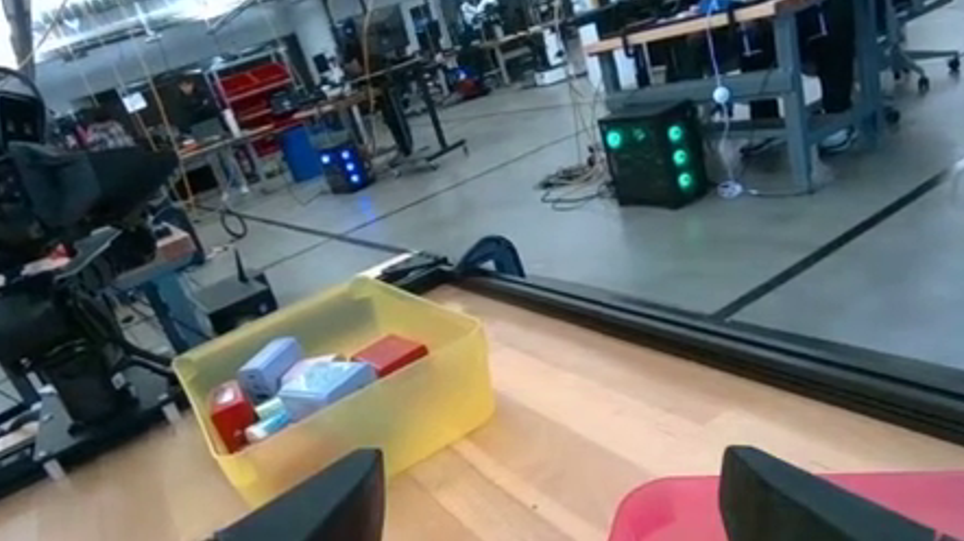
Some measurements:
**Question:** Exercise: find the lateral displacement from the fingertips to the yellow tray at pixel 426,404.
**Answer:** left: 2.1 inches

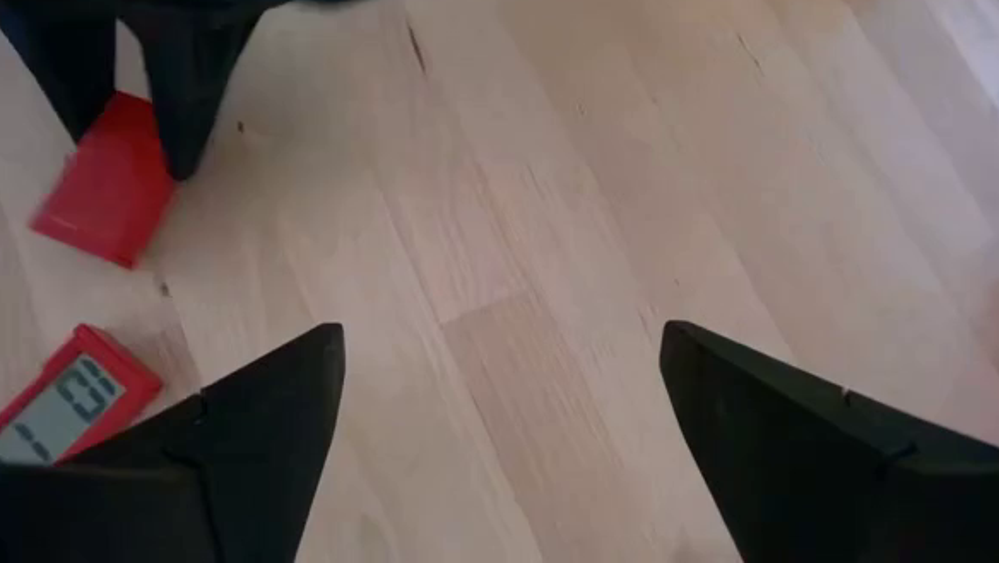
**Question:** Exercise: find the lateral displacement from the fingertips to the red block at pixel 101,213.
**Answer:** left: 5.4 inches

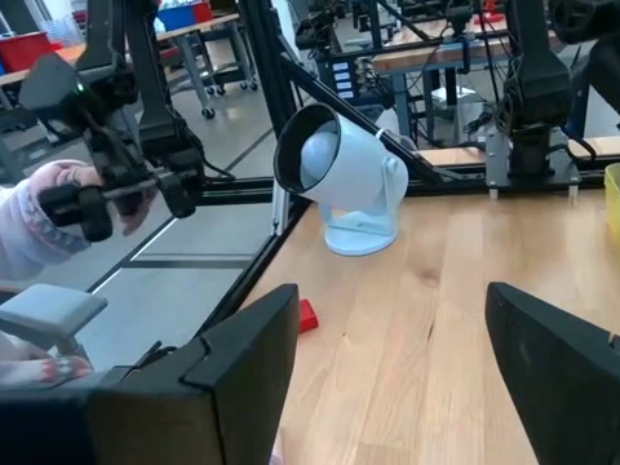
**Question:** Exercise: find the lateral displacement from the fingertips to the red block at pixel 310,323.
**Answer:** left: 2.4 inches

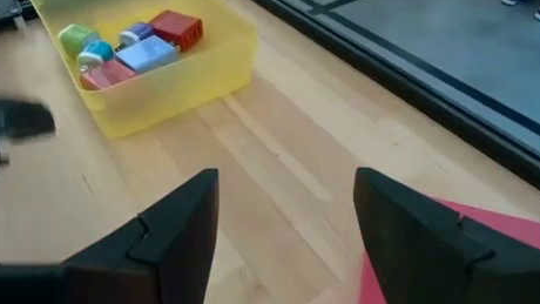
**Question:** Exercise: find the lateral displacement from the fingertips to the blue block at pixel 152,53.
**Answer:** left: 5.0 inches

